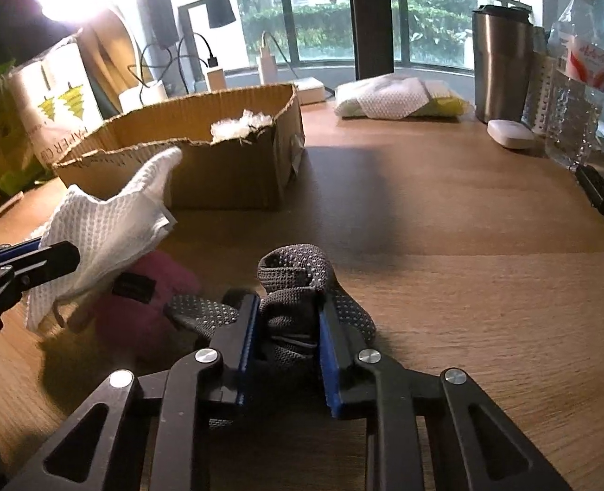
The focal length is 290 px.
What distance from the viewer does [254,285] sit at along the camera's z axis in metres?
0.172

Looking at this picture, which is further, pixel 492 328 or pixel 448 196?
pixel 448 196

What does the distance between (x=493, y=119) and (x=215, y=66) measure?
15.56 inches

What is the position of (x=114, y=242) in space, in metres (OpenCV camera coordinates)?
(-0.095, 0.000, 0.123)

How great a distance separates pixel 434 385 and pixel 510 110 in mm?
371

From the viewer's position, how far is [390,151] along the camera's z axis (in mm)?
269

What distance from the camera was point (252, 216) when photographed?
21.8 cm

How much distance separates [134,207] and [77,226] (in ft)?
0.112

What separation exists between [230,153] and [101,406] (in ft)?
0.542

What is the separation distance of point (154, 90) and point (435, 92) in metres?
0.449

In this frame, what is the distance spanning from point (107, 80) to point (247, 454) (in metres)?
0.632

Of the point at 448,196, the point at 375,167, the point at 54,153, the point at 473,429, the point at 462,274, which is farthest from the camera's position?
the point at 54,153

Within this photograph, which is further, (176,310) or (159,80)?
(159,80)

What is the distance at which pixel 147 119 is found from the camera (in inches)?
11.66

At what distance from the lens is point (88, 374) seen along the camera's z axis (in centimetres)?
12.9

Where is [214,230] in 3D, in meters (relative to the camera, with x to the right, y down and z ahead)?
(-0.067, -0.011, 0.211)

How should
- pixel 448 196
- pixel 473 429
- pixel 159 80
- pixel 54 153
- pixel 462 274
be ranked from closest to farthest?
pixel 473 429 < pixel 462 274 < pixel 448 196 < pixel 54 153 < pixel 159 80

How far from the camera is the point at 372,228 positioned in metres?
0.196

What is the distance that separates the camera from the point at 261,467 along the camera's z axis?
98 mm

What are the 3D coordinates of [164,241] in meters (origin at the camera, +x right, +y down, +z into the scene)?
(-0.108, -0.002, 0.206)

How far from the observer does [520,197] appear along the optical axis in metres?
0.196

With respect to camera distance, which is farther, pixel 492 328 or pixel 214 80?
pixel 214 80

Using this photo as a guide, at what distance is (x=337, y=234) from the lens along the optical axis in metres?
0.196
